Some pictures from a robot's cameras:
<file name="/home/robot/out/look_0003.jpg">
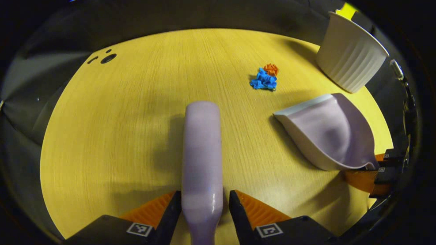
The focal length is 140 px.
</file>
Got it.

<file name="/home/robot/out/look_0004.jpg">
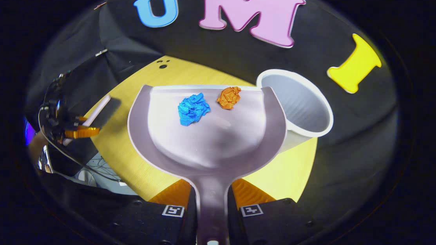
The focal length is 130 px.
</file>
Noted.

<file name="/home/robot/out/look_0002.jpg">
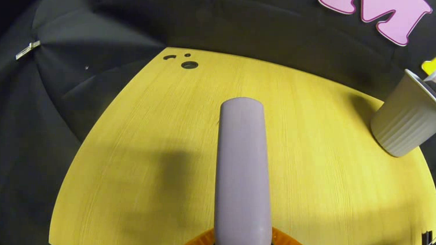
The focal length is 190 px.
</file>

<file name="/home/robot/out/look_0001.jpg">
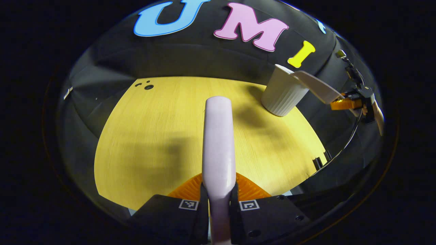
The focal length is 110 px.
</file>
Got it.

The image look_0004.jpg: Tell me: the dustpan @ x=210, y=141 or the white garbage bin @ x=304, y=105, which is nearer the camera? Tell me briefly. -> The dustpan.
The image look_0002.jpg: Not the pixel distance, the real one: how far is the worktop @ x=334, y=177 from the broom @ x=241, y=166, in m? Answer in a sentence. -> I'd say 0.324 meters.
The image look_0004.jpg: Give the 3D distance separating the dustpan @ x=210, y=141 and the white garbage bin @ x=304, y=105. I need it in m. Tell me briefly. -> About 0.333 meters apart.
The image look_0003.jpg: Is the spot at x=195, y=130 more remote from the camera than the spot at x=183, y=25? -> nope
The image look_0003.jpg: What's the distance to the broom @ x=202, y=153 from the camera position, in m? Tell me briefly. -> Roughly 0.121 meters from the viewpoint.
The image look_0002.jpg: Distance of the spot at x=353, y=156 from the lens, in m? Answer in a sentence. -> It's 0.367 meters away.
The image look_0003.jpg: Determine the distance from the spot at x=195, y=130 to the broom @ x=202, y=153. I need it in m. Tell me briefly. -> Estimated: 0.026 meters.
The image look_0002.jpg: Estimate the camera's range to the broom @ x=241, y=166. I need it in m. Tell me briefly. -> 0.113 meters from the camera.
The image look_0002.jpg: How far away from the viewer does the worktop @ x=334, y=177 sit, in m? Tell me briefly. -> About 0.319 meters.
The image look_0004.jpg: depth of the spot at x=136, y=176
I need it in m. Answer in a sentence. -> I'd say 0.342 meters.
